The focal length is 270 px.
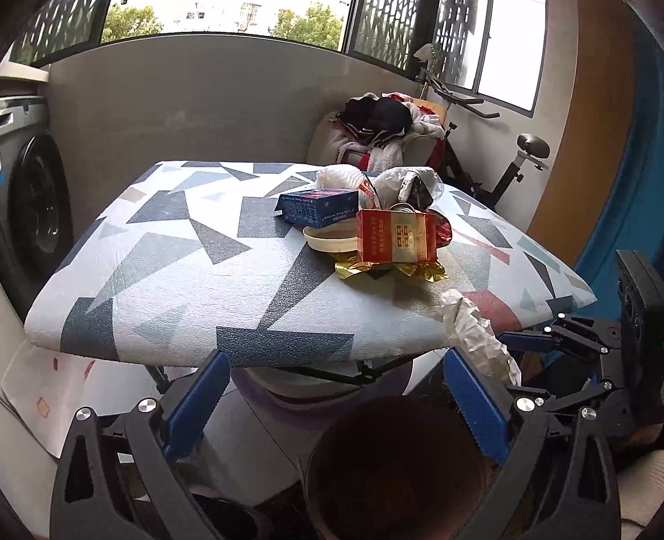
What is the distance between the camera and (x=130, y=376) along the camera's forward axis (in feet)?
1.558

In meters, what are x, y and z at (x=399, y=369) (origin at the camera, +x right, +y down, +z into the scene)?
(0.169, 0.249, 0.613)

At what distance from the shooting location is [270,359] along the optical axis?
0.669 feet

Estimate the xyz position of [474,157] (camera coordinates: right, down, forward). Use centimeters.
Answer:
(97.2, -77.6, 150.8)

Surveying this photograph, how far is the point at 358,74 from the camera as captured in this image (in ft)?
4.156

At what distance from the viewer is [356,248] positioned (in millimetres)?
287

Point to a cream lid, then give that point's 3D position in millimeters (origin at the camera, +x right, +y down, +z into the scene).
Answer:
[332, 242], at (1, -31, 302)

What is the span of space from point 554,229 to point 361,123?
104.4cm

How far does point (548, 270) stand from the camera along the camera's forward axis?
0.415 m

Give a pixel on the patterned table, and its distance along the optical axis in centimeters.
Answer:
(207,288), 24.5 centimeters

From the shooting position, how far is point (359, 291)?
0.281 m

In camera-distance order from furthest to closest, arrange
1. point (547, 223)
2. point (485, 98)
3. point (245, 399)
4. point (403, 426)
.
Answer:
point (485, 98) → point (547, 223) → point (245, 399) → point (403, 426)

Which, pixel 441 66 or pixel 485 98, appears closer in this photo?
pixel 485 98

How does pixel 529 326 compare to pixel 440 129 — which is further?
pixel 440 129

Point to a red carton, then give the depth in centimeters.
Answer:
(394, 236), 27.6 centimeters

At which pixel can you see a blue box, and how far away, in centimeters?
(319, 207), 32.4 centimeters

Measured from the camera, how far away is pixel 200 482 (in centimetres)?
40.7

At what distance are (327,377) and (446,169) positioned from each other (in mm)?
1500

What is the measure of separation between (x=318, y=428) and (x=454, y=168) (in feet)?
5.024

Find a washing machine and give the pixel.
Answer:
[31, 211]

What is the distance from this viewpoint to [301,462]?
0.474m

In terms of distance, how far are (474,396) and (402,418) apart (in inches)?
13.52

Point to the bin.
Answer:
(396, 474)
